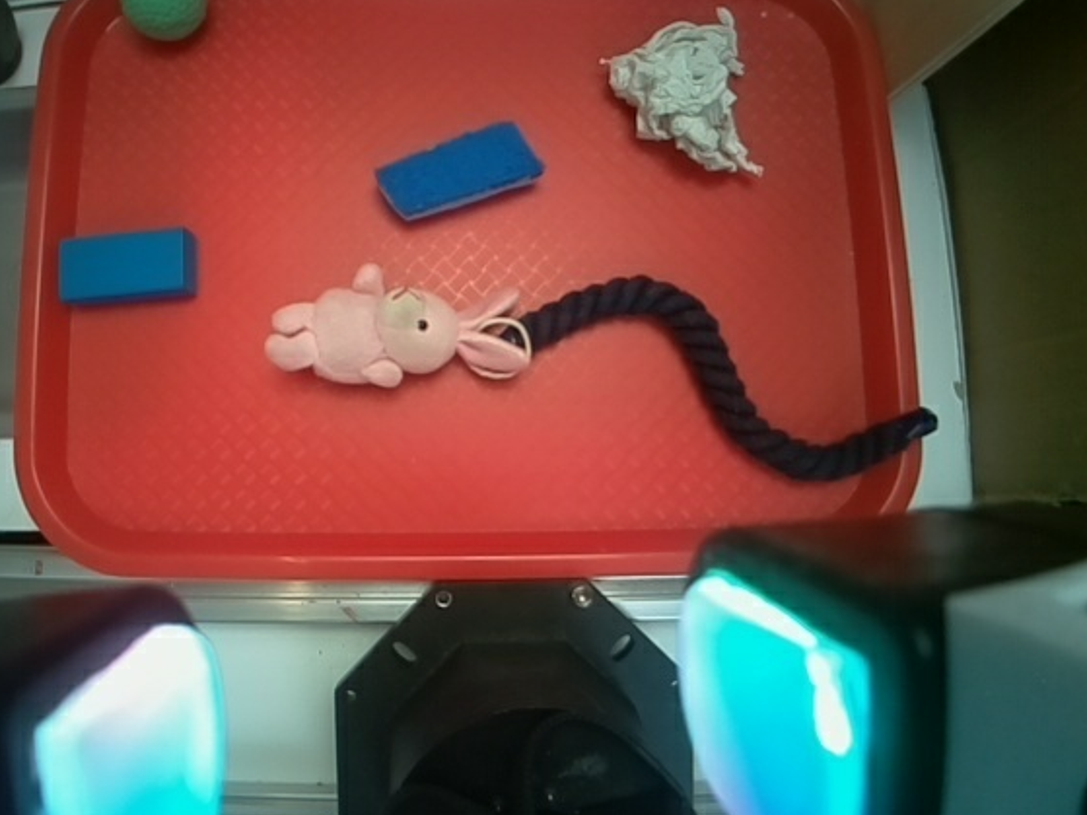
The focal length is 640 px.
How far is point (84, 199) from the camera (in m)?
0.29
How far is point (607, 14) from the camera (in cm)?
30.5
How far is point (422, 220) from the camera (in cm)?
29.4
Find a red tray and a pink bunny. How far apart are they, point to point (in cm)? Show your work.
Red tray: at (452, 504), depth ≈ 28.4 cm
Pink bunny: at (374, 333), depth ≈ 25.9 cm
Gap across the image ≈ 7.9 cm
Depth gap = 28.4 - 25.9 = 2.5 cm
Total distance = √(gap across the image² + depth gap²) = √(7.9² + 2.5²) = 8.3 cm
